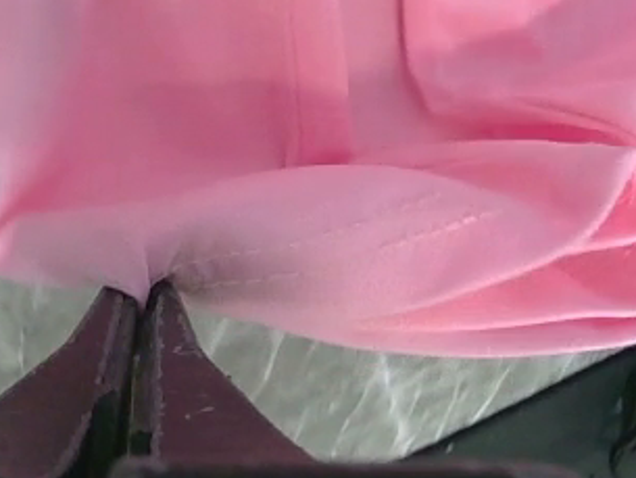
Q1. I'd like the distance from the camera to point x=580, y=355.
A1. About 42.6 cm

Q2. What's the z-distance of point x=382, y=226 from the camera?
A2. About 16.3 cm

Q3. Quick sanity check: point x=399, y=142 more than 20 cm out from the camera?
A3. Yes

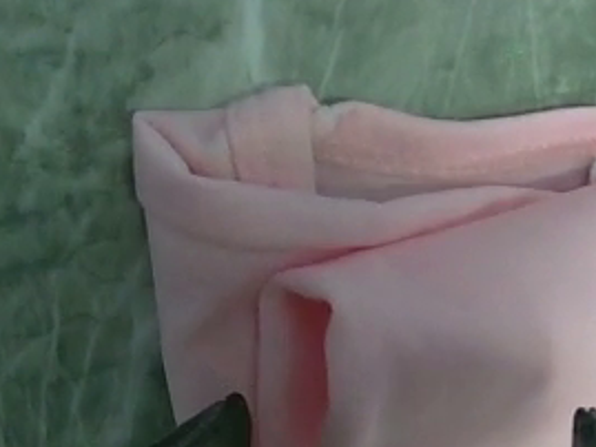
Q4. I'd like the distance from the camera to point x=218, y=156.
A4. About 15.2 cm

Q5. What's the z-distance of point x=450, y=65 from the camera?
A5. About 17.7 cm

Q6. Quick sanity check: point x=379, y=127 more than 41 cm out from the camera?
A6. No

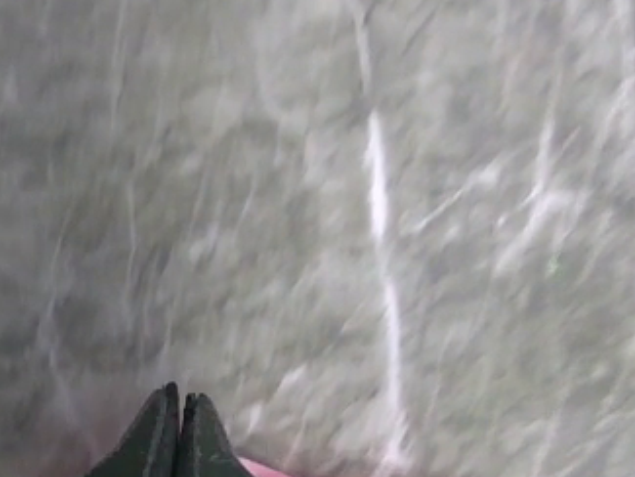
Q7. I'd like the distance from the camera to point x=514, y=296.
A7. About 23.9 cm

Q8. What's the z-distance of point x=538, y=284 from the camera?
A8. About 24.4 cm

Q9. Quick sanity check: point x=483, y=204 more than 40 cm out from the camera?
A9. No

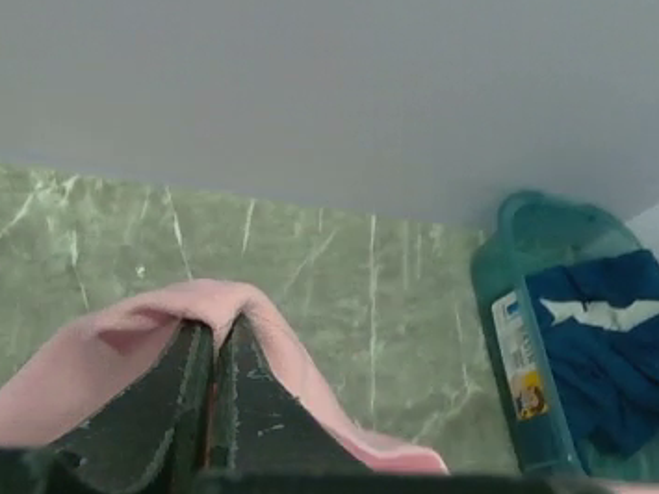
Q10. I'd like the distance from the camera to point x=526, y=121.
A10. About 69.9 cm

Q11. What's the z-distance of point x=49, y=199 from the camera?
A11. About 59.2 cm

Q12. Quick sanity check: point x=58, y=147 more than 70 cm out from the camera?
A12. No

